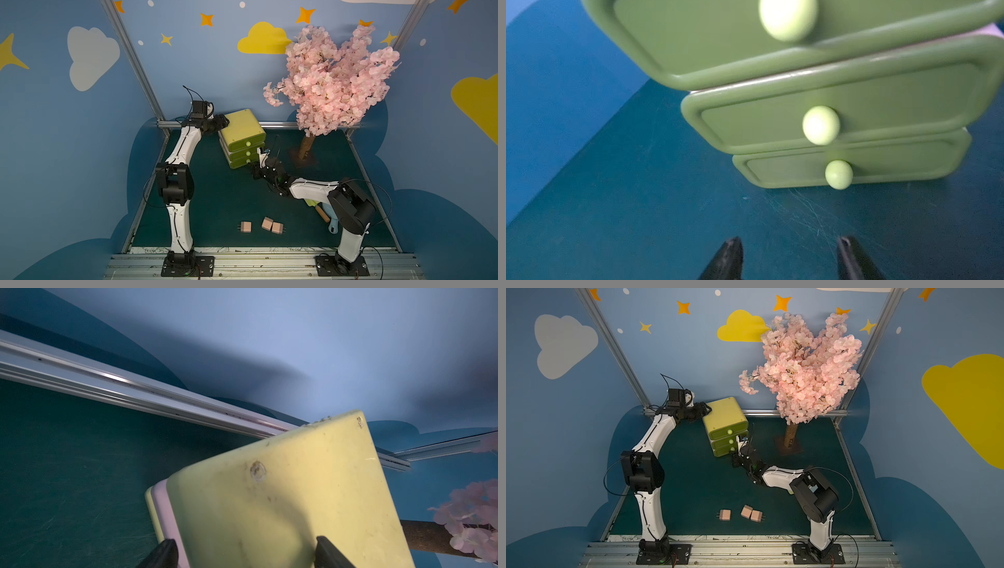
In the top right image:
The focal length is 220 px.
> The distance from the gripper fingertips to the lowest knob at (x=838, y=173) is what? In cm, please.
10.3 centimeters
